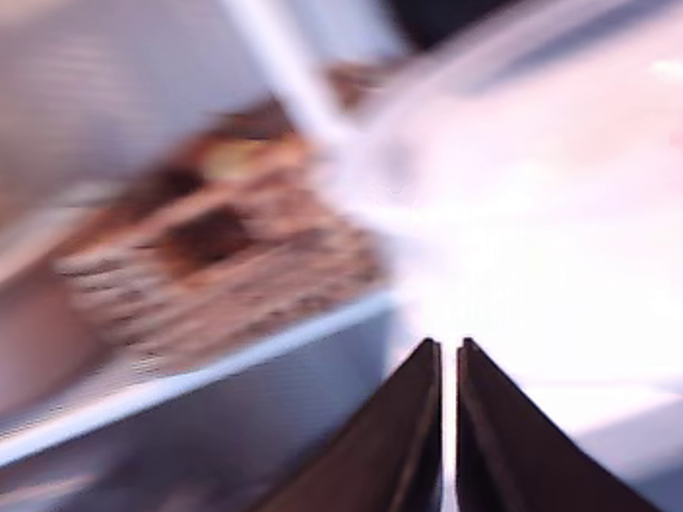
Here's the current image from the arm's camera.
which nearer the point at (359, 497) or the point at (268, 191) = The point at (359, 497).
which nearer the point at (32, 481) or the point at (435, 28) = The point at (435, 28).
which nearer the point at (392, 450) or the point at (154, 47) = The point at (392, 450).
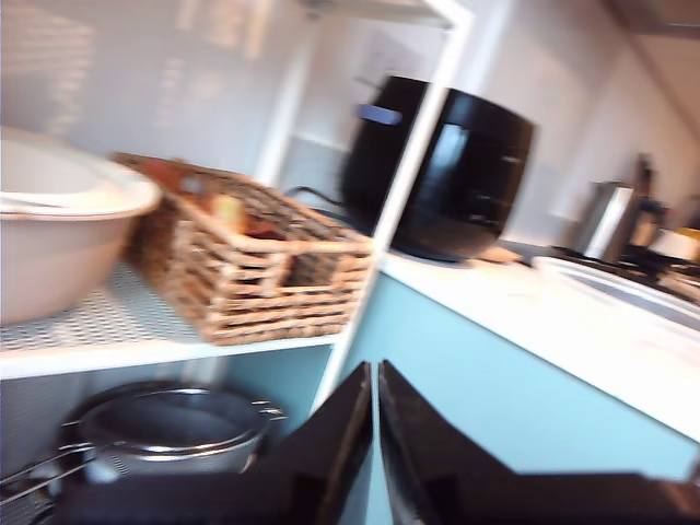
which nearer the counter at (547, 317) or the shelf at (132, 334) = The shelf.
which nearer the point at (607, 76) or the point at (522, 468) = The point at (522, 468).
which nearer the point at (422, 216) or the point at (533, 445) = The point at (533, 445).
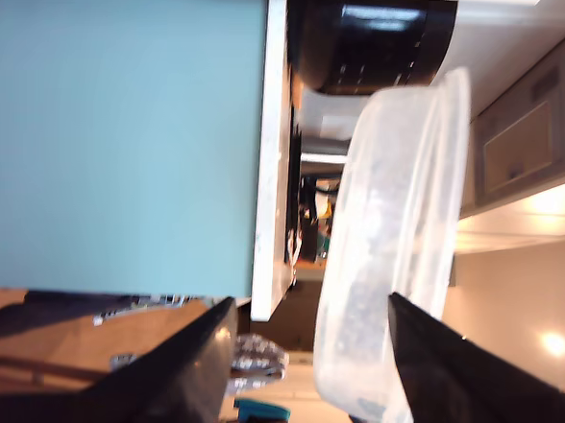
which nearer the point at (560, 114) or the point at (353, 93) = The point at (353, 93).
which nearer the point at (441, 338) or the point at (189, 272) = The point at (441, 338).
which nearer the point at (133, 169) or the point at (149, 417) = The point at (149, 417).
